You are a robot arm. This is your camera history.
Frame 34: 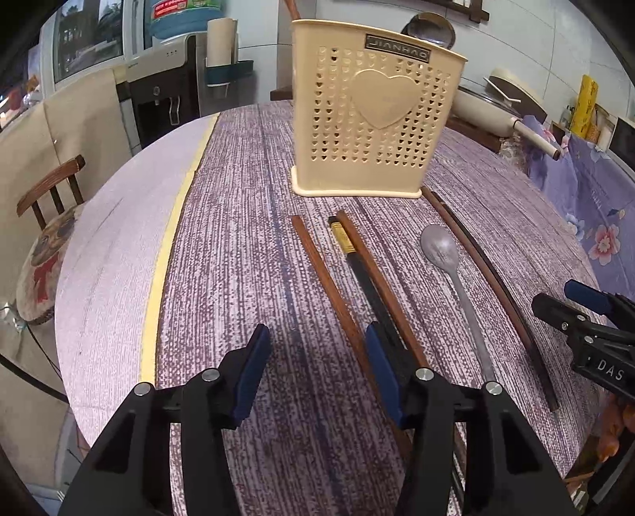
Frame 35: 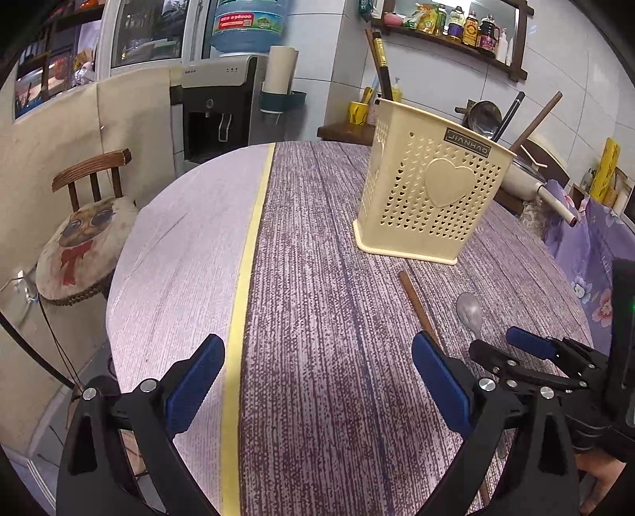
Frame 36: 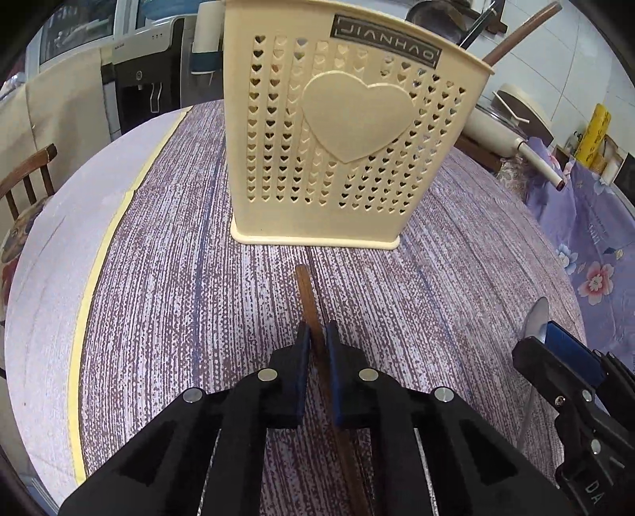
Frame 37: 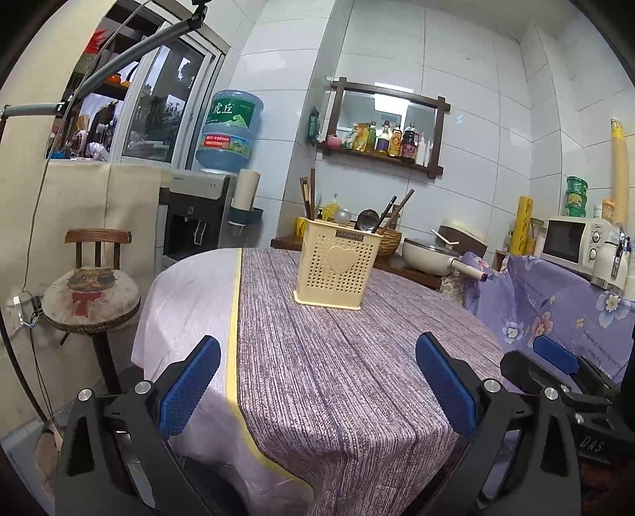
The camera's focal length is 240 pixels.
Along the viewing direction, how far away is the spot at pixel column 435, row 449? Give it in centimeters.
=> 18.4
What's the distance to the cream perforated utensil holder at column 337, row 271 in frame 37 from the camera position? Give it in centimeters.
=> 44.2
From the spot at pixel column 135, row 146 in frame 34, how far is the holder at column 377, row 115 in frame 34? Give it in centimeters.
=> 96.6
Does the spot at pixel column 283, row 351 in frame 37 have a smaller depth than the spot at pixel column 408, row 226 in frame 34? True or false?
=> false
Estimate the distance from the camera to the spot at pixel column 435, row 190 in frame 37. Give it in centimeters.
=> 130.3
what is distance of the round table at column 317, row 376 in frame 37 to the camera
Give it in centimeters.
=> 25.5
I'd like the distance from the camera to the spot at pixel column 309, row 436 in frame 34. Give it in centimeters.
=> 9.4
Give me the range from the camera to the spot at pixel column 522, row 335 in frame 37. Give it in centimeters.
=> 78.5
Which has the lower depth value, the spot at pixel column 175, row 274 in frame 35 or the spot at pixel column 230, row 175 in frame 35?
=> spot at pixel column 175, row 274 in frame 35
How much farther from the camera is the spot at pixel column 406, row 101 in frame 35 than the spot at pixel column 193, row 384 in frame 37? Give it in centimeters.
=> 84.1
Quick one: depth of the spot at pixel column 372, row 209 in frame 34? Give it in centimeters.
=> 20.7
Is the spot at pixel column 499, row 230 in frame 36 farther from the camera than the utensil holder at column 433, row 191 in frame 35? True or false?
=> true
